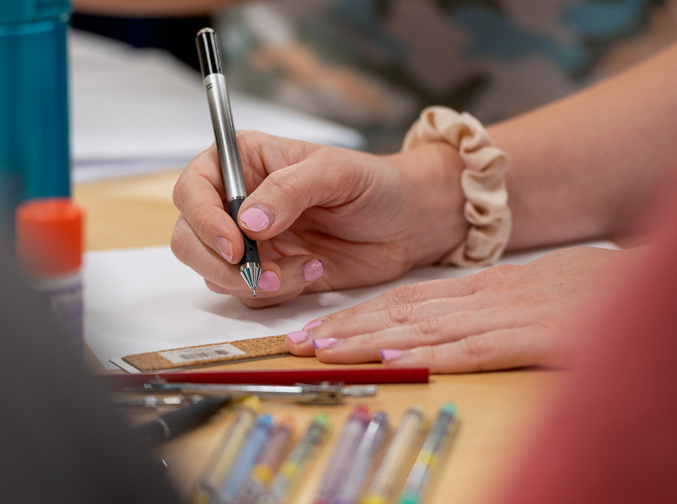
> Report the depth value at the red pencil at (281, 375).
Around 44.7 centimeters.
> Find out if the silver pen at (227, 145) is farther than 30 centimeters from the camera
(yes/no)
yes
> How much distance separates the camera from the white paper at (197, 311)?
It's about 55.7 centimeters away.
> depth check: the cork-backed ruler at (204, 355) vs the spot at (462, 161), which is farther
Farther: the spot at (462, 161)
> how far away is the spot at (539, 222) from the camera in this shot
Depth: 66.6 centimeters.
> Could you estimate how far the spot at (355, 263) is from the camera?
Around 60.0 centimeters.
